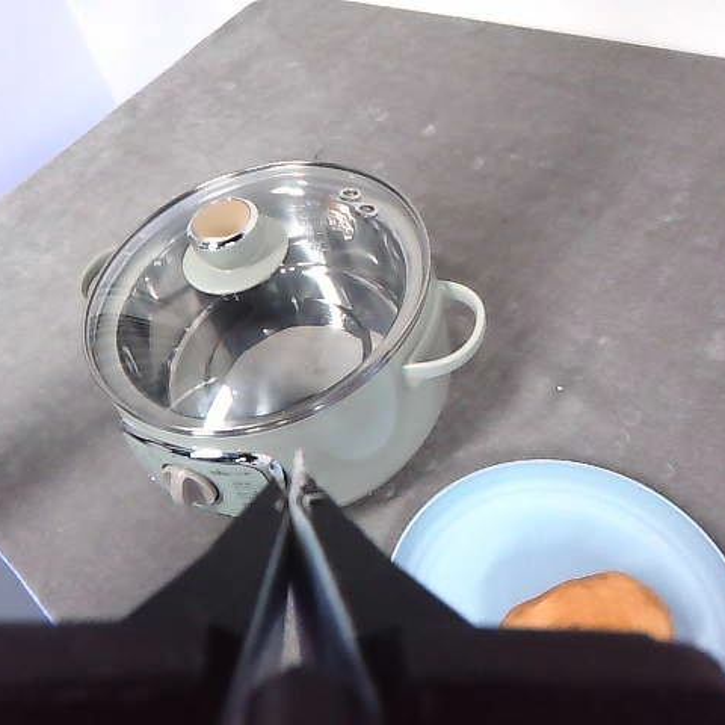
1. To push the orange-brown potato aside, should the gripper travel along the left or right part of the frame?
right
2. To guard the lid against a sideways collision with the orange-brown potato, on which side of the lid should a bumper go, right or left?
right
